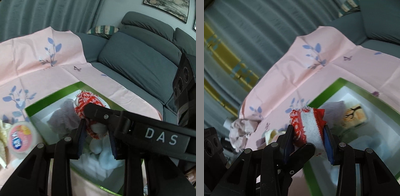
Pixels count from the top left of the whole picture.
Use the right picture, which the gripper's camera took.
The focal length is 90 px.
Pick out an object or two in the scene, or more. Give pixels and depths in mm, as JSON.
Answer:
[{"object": "crumpled mauve cloth", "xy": [241, 131], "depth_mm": 615}]

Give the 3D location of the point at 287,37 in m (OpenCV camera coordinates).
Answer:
(-0.164, -0.661, 0.848)

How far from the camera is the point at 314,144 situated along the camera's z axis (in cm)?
9.5

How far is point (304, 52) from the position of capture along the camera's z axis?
517mm

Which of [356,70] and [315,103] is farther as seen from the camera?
[356,70]

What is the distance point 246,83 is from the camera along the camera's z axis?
37.33 inches

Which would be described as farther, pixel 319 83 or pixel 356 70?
pixel 319 83

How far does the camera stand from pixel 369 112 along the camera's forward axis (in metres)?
0.193

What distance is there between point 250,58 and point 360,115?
3.653ft

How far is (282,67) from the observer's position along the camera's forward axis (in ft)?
1.891

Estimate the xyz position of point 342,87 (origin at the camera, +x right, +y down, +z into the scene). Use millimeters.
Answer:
(123, -33, 267)

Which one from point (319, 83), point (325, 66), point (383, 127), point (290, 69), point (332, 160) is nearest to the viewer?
point (332, 160)

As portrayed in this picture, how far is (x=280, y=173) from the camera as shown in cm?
6.5

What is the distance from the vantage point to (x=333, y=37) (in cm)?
46.7

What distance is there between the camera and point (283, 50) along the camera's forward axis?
2.974ft

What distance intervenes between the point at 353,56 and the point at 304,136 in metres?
0.483

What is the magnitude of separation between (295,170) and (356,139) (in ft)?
0.367

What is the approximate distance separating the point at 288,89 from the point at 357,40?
595 mm
